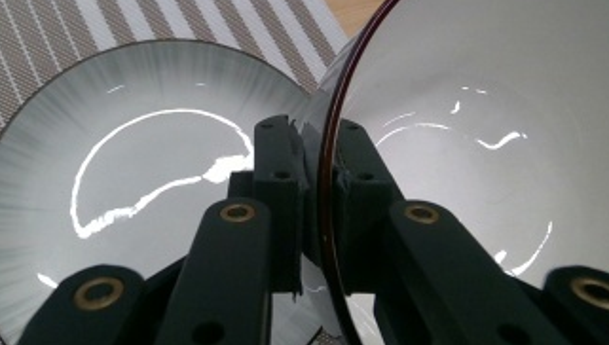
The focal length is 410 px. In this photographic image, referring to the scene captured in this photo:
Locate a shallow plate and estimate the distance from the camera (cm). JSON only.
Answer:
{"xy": [122, 186], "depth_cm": 21.3}

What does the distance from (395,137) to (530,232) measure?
5.1 cm

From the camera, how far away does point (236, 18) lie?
261mm

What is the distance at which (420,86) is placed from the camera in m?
0.123

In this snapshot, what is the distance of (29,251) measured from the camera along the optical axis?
0.188m

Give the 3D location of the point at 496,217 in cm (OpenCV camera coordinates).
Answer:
(6.1, 1.4, 13.7)

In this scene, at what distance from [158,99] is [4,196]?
88 millimetres

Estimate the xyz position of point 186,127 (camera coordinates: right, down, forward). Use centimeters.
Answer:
(-6.7, -2.5, 22.8)

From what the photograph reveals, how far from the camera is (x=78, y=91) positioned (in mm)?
202

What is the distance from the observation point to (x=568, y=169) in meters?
0.125

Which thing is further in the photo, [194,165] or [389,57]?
[194,165]

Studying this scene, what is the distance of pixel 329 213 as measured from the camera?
7.3cm

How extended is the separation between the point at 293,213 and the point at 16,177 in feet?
0.578

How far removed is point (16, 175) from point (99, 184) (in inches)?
1.49

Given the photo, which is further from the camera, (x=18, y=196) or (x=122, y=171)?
(x=122, y=171)

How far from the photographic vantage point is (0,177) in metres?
0.181

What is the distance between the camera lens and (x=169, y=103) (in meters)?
0.226
